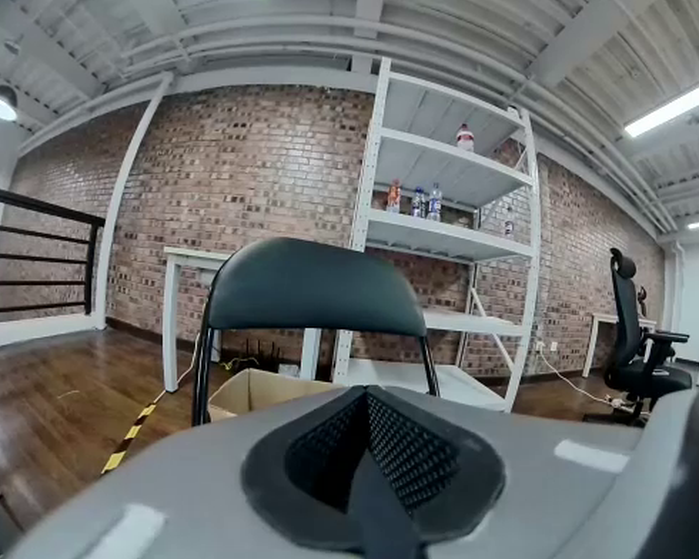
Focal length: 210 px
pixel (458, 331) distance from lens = 5 ft
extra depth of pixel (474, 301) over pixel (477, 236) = 2 ft
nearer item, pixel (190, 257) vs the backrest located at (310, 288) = the backrest located at (310, 288)
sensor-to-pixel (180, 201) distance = 5 ft
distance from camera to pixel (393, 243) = 5 ft
